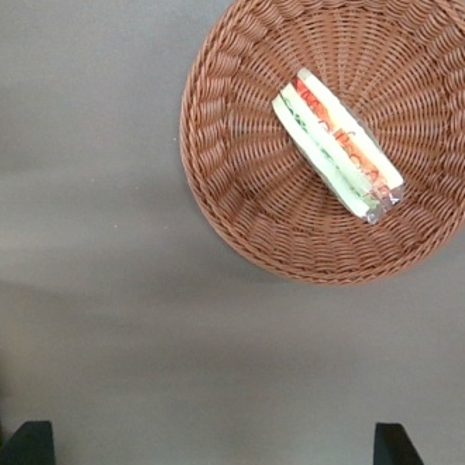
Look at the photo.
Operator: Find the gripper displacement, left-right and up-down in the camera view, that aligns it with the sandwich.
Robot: right by 8.1 centimetres, up by 9.6 centimetres
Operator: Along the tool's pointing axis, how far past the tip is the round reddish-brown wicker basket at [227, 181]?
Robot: 39.3 centimetres
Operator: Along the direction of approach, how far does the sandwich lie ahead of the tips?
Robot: 32.0 centimetres
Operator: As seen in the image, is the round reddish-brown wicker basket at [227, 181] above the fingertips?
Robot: yes
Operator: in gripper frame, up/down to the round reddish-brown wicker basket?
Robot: up by 6.3 centimetres
